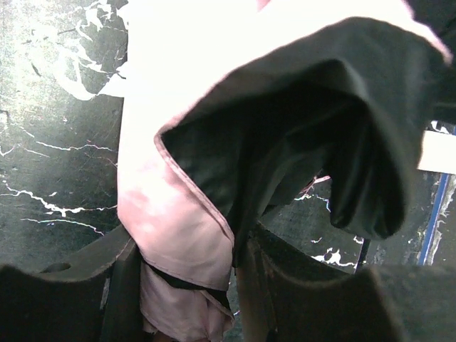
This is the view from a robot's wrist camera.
The fingertips would draw even with the pink fabric located at column 245, row 32 after a forward move of 0.009 m.
Relative to the end effector, the pink fabric located at column 245, row 32 falls on the right.
